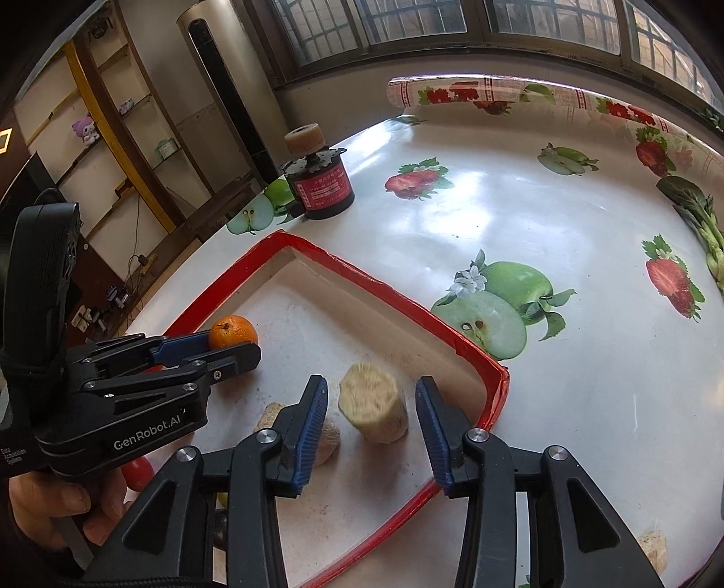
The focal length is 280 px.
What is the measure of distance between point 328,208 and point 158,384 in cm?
21.6

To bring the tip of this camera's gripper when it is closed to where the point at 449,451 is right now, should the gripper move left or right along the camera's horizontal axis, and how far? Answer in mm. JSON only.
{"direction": "right", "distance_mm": 22}

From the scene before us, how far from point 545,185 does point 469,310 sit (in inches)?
6.91

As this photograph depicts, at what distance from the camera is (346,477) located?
121 mm

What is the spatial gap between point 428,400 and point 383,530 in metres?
0.06

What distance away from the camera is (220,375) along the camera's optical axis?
132 millimetres

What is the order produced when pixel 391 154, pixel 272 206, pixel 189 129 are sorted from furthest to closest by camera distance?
pixel 189 129 > pixel 391 154 > pixel 272 206

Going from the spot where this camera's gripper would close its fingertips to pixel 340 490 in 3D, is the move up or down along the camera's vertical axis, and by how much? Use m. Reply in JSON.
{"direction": "down", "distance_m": 0.053}

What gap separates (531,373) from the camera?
128 millimetres

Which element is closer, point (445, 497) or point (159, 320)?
point (445, 497)

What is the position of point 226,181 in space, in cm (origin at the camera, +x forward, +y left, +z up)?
(164.6, 102.0, 93.3)

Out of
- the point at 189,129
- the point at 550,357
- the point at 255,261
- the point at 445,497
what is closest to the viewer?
the point at 445,497

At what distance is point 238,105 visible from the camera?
1187mm

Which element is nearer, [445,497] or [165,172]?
[445,497]

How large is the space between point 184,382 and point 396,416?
0.10 m

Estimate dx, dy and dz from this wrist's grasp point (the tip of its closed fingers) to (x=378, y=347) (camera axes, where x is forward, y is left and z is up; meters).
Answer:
(0.031, -0.004, 0.016)

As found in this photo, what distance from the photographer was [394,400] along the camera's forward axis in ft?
0.34

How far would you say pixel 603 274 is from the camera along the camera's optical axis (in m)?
0.14

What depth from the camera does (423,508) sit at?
10.5 centimetres

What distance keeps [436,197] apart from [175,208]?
1.93 meters

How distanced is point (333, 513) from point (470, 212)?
9.22 inches

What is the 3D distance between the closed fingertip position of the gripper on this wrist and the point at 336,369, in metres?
0.04

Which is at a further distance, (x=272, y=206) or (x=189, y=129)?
(x=189, y=129)

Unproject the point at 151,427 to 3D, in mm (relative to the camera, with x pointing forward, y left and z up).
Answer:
(74, 81, -43)

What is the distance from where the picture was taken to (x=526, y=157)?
0.827ft

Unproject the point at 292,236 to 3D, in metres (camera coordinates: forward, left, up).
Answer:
(0.202, 0.058, 0.058)

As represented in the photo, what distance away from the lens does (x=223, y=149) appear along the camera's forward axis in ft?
4.93
